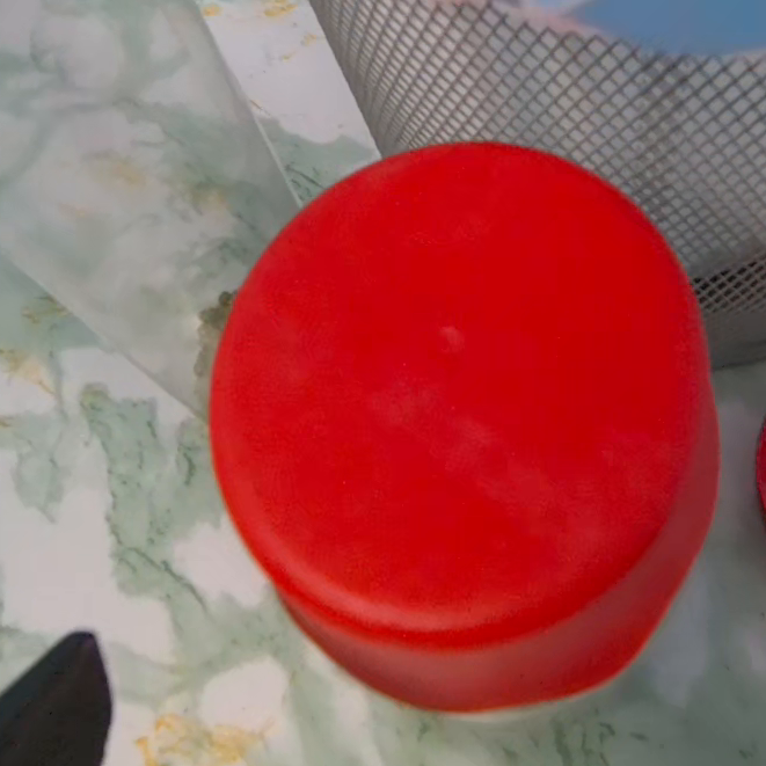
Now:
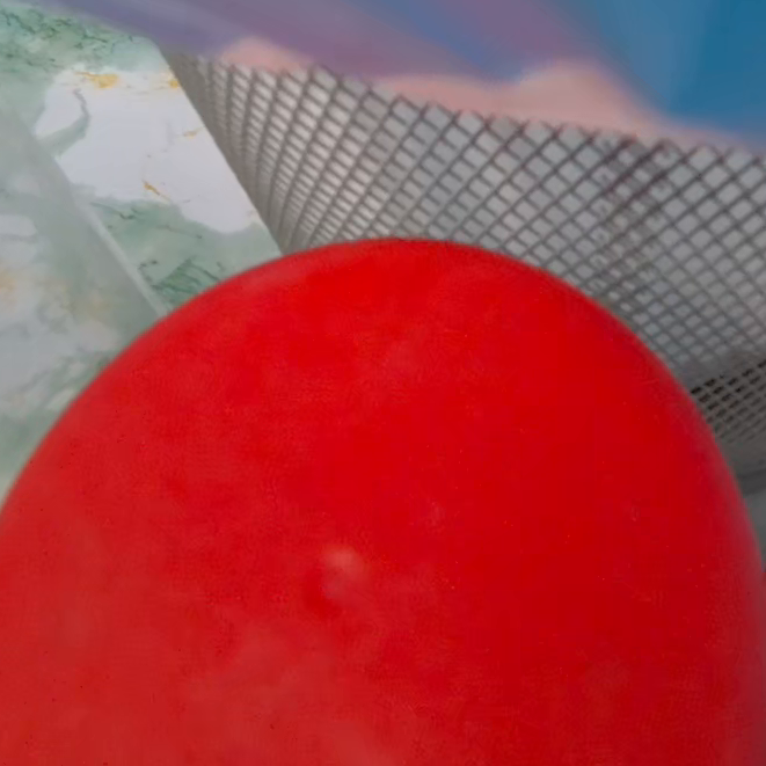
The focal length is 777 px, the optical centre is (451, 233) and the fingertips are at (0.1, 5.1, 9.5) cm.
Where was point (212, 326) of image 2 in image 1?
[354, 198]
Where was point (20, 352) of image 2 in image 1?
[155, 237]
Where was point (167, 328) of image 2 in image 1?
[324, 200]
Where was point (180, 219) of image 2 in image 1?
[280, 131]
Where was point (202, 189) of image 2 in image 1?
[297, 106]
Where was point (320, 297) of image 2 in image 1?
[421, 179]
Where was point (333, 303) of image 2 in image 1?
[431, 182]
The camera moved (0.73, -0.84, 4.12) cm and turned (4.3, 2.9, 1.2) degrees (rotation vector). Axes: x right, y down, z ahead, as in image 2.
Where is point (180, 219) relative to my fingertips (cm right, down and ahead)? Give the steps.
In image 1: (280, 131)
Lens distortion: small
Corrected for the turn = (280, 131) rotated by (-4.3, -2.9, -1.2) degrees = (238, 193)
Disparity in x = 238 − 180 = 58 px
Pixels from centre = 238 − 451 = -213 px
Depth = (focal length × move right − pixels from centre × move ahead) ÷ disparity = (777 × 0.73 − (-213) × 4.12) ÷ 58 = (567.21 − (-877.56)) ÷ 58 = 1444.77 ÷ 58 = 24.9 cm
Right of the camera = (x − centre x) × depth ÷ focal length = (180 − 451) × 24.9 ÷ 777 = -8.7 cm
Down from the camera = (y − centre y) × depth ÷ focal length = (219 − 233) × 24.9 ÷ 777 = -0.4 cm
From the fingertips = (right, down, depth) − fingertips = (-8.7, -0.4, 24.9) − (0.1, 5.1, 9.5) = (-8.8, -5.5, 15.4) cm
Between the fingers? no
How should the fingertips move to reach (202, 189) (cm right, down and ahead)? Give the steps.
In image 1: (297, 106)
Lens distortion: small
Corrected for the turn = (297, 106) rotated by (-4.3, -2.9, -1.2) degrees = (255, 168)
Disparity in x = 255 − 202 = 53 px
Pixels from centre = 255 − 451 = -196 px
Depth = (focal length × move right − pixels from centre × move ahead) ÷ disparity = (777 × 0.73 − (-196) × 4.12) ÷ 53 = (567.21 − (-807.52)) ÷ 53 = 1374.73 ÷ 53 = 25.9 cm
Right of the camera = (x − centre x) × depth ÷ focal length = (202 − 451) × 25.9 ÷ 777 = -8.3 cm
Down from the camera = (y − centre y) × depth ÷ focal length = (189 − 233) × 25.9 ÷ 777 = -1.5 cm
From the fingertips = (right, down, depth) − fingertips = (-8.3, -1.5, 25.9) − (0.1, 5.1, 9.5) = (-8.4, -6.6, 16.4) cm
Between the fingers? no
